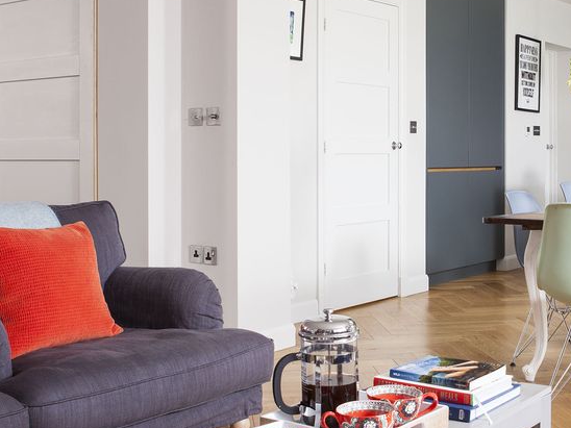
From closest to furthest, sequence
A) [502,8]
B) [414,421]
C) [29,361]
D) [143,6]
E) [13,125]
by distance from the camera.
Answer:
[414,421] < [29,361] < [143,6] < [13,125] < [502,8]

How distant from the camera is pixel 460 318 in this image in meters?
5.69

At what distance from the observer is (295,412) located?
2.02 m

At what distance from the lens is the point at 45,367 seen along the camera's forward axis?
8.54 ft

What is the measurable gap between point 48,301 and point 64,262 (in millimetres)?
151

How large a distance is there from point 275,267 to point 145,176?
856 mm

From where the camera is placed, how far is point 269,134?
5.01m

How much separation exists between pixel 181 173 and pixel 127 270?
1667 millimetres

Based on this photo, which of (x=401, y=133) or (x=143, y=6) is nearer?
(x=143, y=6)

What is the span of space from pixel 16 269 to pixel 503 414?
1605mm

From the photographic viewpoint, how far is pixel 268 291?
5039 millimetres

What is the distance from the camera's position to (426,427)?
190cm

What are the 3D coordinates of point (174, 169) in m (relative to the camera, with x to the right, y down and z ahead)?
(-0.60, -0.25, 5.05)

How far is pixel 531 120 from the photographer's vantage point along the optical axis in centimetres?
837

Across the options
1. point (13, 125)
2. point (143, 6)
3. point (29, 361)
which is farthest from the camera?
point (13, 125)

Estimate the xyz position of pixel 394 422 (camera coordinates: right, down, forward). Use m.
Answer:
(0.22, 0.41, 1.82)

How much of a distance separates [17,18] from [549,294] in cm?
364

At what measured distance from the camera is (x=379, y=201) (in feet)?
21.1

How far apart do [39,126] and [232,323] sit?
1778 millimetres

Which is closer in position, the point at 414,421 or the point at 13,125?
the point at 414,421

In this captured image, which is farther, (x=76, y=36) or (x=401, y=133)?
(x=401, y=133)

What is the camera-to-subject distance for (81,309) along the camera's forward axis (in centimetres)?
302

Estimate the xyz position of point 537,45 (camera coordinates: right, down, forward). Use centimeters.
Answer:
(237, -159, 835)
